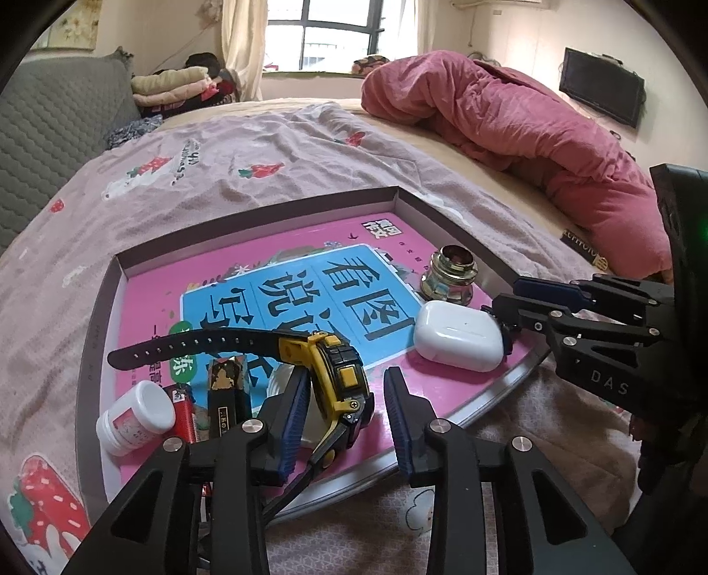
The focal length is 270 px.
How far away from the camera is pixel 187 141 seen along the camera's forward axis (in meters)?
0.48

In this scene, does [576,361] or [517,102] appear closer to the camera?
[576,361]

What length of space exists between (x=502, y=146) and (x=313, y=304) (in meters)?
0.61

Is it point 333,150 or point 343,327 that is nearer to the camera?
point 343,327

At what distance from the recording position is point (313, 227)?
260mm

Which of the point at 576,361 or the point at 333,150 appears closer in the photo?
the point at 576,361

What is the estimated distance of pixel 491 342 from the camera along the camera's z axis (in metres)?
0.15

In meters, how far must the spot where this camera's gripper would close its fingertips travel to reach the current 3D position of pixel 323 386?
0.04

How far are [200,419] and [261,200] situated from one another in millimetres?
260

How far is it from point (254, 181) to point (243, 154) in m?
0.14

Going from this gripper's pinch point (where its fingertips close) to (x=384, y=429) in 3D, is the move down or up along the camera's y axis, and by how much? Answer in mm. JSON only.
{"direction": "down", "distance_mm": 31}

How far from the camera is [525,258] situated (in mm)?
267

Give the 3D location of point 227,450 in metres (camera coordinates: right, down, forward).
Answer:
(-0.033, 0.040, 0.062)

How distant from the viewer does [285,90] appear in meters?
2.02

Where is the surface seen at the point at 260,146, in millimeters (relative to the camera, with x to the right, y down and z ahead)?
(-172, -302, 444)

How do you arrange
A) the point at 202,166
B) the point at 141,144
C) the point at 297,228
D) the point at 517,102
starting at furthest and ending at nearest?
the point at 141,144
the point at 517,102
the point at 202,166
the point at 297,228

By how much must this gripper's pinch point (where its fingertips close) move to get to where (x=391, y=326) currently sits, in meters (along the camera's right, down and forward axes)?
(0.028, -0.020, 0.049)

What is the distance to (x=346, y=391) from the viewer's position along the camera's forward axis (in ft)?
0.30

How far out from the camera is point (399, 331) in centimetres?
17.7

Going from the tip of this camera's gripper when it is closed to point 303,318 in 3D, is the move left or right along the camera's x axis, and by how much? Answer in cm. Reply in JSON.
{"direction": "left", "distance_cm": 3.0}

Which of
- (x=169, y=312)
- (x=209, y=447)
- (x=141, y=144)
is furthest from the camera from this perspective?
(x=141, y=144)

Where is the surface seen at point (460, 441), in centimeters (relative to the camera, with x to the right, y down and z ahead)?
(3.2, 4.0, 6.7)

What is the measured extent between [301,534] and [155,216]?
0.36 m

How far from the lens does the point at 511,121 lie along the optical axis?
428mm

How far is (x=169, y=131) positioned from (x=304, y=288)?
810 millimetres

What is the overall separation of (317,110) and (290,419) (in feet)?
2.73

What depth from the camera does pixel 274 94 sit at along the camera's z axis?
79.20 inches
